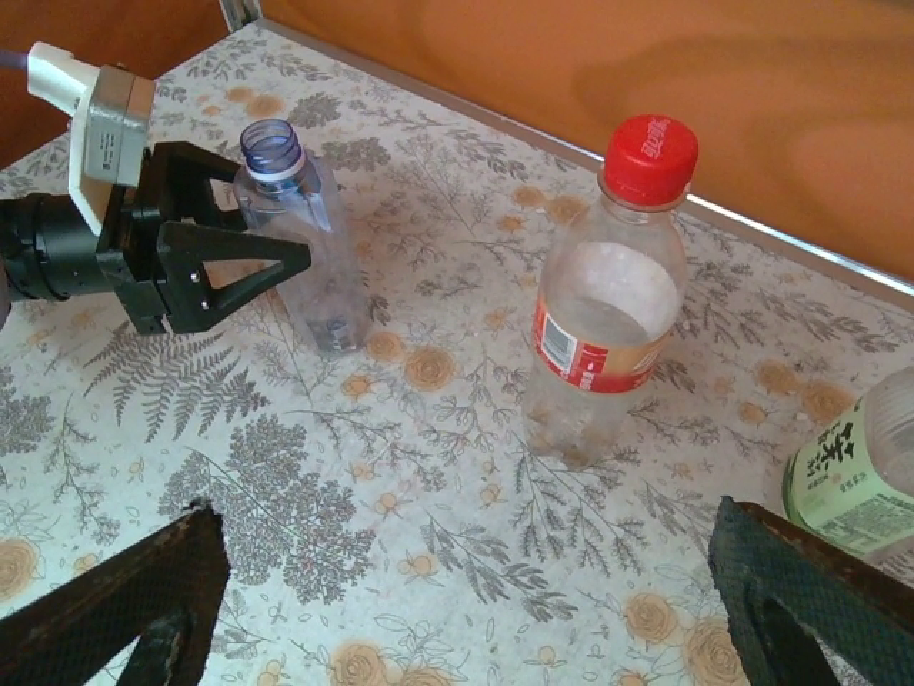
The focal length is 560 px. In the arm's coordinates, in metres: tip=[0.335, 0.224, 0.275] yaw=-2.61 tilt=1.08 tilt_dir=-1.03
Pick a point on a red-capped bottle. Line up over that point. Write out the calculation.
Red-capped bottle: pixel (600, 315)
Spot straight below the gripper: (481, 672)
Offset right in the picture ~ 0.054 m
Offset up in the picture ~ 0.116 m
Picture right, in the arm's axes = (cos(yaw), sin(yaw)) = (cos(-2.61), sin(-2.61)) = (-0.862, -0.507)
Picture up, in the arm's axes = (-sin(yaw), cos(yaw)) = (0.507, -0.862)
Move = offset right * picture right + offset up * picture up = 0.054 * (-0.862, -0.507) + 0.116 * (0.507, -0.862) = (0.012, -0.127) m
New position = tip + move = (0.335, 0.224) + (0.012, -0.127) = (0.347, 0.097) m
Length of the move = sqrt(0.012**2 + (-0.127)**2) = 0.128 m
Lined up before the move (within 0.02 m)? 0.128 >= 0.02, so no
